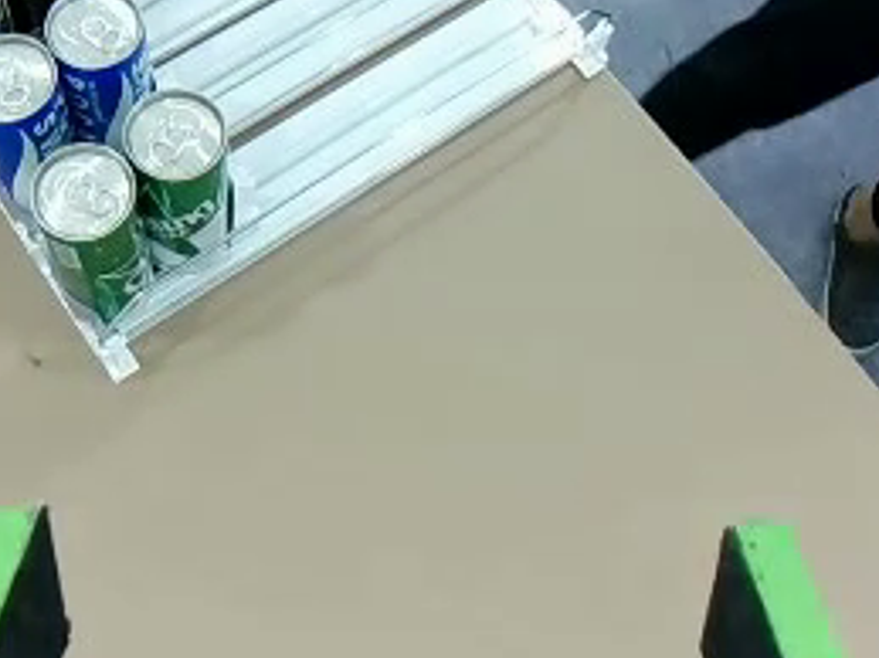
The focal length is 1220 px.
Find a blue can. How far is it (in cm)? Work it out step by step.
Position in the image: (100, 39)
Endpoints: (57, 77), (145, 50)
Span in pixels = sqrt((145 - 57)^2 + (77 - 50)^2) = 92 px
Real span: about 4.7 cm
Distance from the camera = focal length * real span / span in pixels = 1220 * 4.7 / 92 = 62.3 cm
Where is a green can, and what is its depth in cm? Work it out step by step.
Position in the image: (83, 188)
Endpoints: (46, 243), (136, 225)
Span in pixels = sqrt((136 - 46)^2 + (243 - 225)^2) = 92 px
Real span: about 4.5 cm
Distance from the camera = focal length * real span / span in pixels = 1220 * 4.5 / 92 = 59.7 cm
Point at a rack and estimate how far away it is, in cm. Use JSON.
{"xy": [354, 22], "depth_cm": 78.8}
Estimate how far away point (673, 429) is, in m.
0.699
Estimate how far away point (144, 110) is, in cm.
60.1
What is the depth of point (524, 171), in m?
0.758
